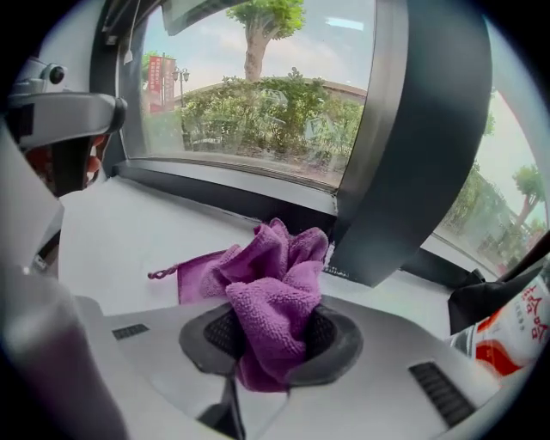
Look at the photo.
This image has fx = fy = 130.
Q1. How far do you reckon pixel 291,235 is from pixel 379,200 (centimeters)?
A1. roughly 12.1 cm

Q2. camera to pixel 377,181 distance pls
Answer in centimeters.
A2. Approximately 7.1 cm.

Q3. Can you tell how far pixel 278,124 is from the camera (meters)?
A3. The depth is 0.183 m.

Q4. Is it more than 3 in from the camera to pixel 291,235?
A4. yes

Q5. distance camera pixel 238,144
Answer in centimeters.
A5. Roughly 22.6 cm from the viewpoint.

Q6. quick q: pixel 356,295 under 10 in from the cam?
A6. yes

